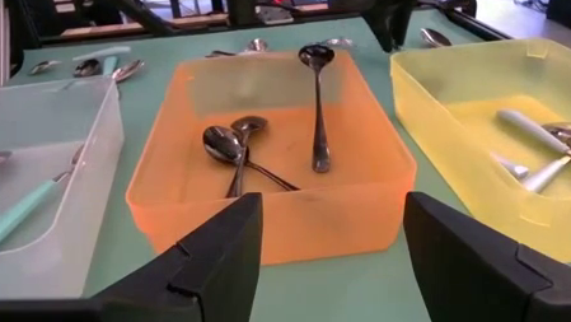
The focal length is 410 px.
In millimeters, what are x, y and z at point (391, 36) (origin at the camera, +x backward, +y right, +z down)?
(-565, 148, -174)

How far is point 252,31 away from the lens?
31.86 inches

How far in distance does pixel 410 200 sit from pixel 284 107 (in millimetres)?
404

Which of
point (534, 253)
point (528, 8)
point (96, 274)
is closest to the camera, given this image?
point (534, 253)

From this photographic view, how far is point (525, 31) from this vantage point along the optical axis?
336.6 cm

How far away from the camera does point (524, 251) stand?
7.2 cm

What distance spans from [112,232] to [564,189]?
1.264 feet

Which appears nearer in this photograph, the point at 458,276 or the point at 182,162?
the point at 458,276

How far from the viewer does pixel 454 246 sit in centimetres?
7.9

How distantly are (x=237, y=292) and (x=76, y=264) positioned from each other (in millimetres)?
256

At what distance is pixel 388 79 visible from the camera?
569mm

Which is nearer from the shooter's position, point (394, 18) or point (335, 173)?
point (335, 173)

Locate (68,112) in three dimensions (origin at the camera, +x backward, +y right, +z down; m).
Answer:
(-0.453, -0.233, -0.052)

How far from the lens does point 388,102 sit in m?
0.51

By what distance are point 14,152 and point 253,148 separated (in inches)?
10.38

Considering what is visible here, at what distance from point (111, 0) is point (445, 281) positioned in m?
0.88

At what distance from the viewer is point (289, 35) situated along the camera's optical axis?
77.0 centimetres

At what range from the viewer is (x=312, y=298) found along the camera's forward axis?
0.918ft

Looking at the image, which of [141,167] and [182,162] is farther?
[182,162]

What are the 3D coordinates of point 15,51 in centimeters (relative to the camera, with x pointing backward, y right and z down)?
(-72.5, -46.5, -18.9)

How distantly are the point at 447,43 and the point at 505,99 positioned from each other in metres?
0.18

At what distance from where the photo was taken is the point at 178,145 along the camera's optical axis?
39.9cm

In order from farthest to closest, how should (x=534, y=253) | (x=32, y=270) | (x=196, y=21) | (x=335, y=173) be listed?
(x=196, y=21)
(x=335, y=173)
(x=32, y=270)
(x=534, y=253)
